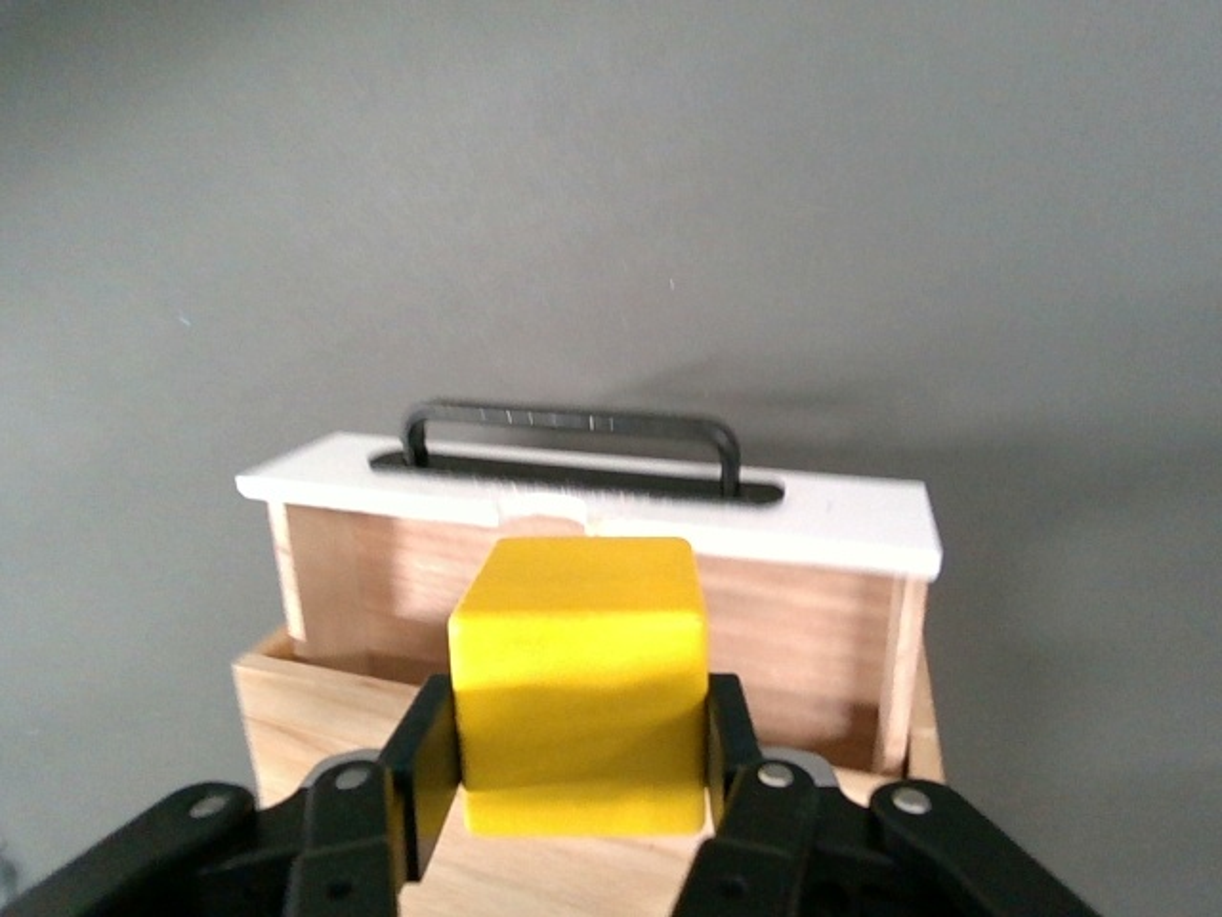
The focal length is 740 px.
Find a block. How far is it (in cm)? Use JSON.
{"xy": [579, 682], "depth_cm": 14.3}
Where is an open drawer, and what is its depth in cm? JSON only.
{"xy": [802, 640], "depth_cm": 36.6}
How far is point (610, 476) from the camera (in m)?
0.341
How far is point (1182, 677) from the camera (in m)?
0.444
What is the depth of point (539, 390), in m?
0.490
